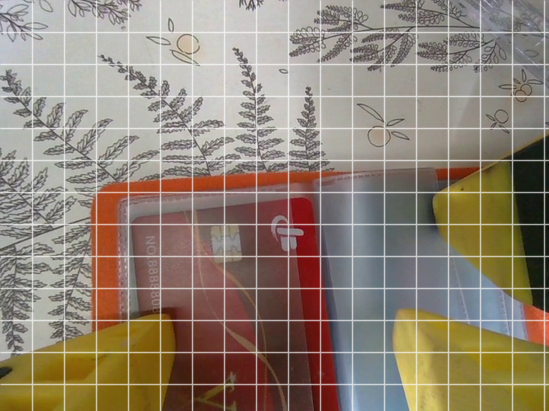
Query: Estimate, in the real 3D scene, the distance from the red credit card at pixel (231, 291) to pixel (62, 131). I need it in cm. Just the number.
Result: 7.3
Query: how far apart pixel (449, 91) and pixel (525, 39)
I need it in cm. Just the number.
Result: 4.3
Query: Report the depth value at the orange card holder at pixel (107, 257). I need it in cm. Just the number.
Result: 10.0
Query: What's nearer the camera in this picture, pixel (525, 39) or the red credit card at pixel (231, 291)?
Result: red credit card at pixel (231, 291)
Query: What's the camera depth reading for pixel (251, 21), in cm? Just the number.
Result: 11.7
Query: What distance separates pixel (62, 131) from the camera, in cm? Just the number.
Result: 10.4
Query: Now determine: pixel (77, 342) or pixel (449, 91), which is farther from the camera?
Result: pixel (449, 91)
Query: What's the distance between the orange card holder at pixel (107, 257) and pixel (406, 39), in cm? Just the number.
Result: 13.0
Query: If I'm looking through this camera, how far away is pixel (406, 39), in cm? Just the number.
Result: 12.6
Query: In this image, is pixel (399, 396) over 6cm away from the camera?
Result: Yes
